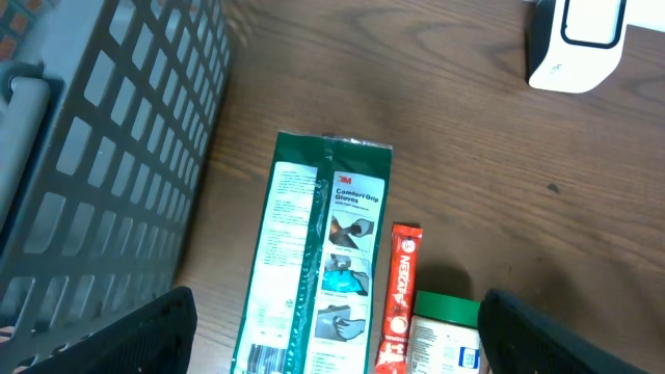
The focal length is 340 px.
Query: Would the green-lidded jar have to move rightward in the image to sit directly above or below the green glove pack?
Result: no
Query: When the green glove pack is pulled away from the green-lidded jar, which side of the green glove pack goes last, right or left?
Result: right
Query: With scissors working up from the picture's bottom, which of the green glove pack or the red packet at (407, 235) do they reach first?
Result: the green glove pack
